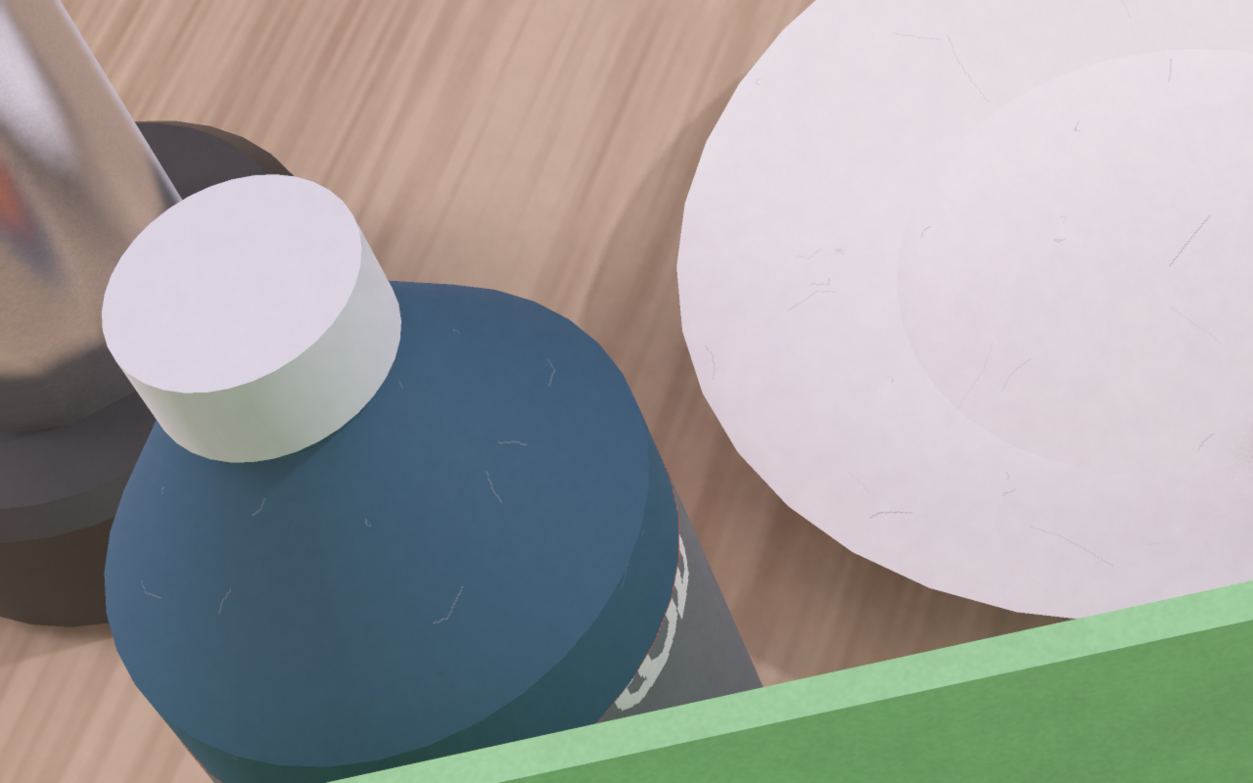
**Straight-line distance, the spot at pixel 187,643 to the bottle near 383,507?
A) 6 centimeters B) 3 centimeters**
B)

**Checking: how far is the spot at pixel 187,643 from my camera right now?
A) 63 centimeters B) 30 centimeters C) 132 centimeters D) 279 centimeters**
B)

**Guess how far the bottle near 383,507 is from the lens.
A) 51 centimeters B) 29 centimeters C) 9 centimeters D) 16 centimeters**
B)

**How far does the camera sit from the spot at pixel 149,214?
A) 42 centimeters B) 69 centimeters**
A)

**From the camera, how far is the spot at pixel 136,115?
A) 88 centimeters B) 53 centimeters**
B)

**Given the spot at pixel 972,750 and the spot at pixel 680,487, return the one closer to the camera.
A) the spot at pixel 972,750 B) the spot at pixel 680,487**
A)

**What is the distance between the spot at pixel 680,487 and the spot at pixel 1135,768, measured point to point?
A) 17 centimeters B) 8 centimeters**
A)

